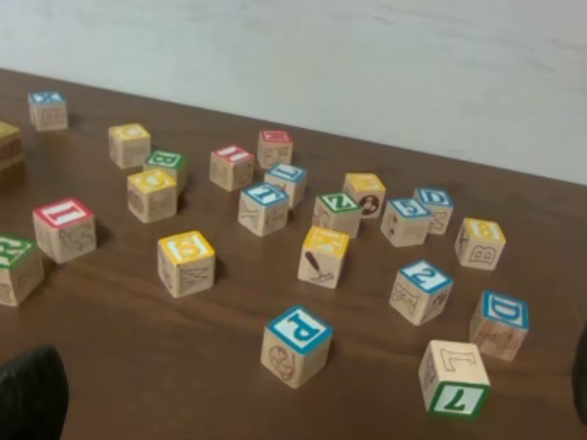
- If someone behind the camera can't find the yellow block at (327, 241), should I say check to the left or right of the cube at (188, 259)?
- Right.
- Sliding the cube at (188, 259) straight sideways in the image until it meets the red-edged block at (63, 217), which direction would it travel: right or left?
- Left.
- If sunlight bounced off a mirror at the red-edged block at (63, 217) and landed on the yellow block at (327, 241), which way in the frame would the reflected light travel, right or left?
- Right.
